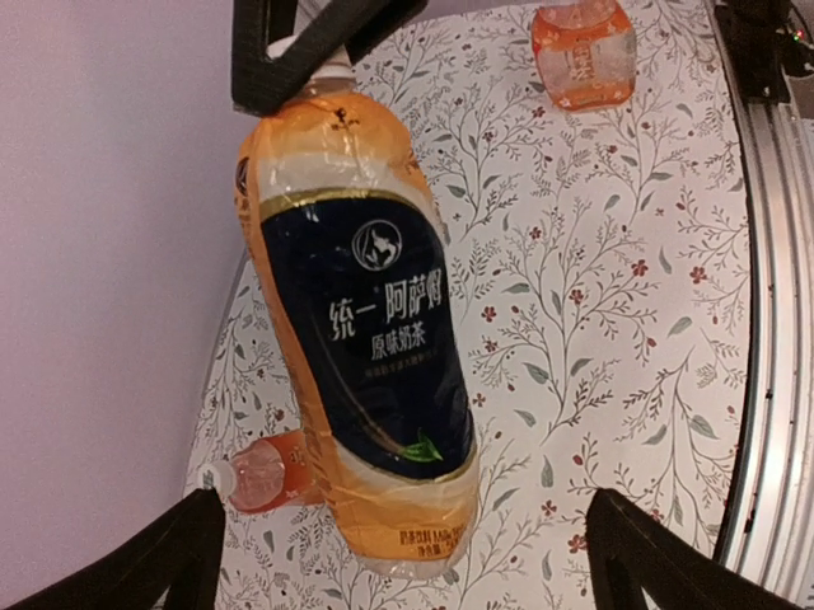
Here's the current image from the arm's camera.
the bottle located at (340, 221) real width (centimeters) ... 6
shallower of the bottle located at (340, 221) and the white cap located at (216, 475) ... bottle
